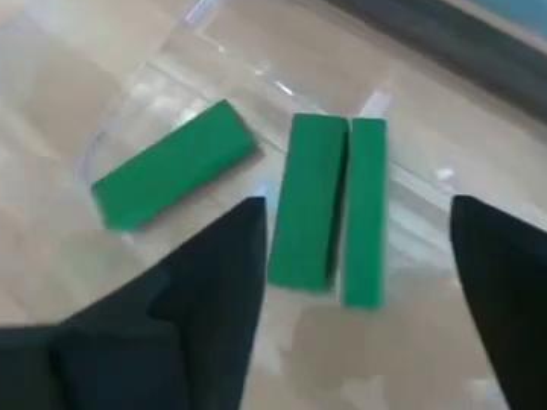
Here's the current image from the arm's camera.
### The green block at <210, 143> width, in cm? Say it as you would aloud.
Three centimetres

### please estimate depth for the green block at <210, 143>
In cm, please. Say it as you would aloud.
Twenty-two centimetres

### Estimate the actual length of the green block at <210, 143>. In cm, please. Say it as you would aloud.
Seven centimetres

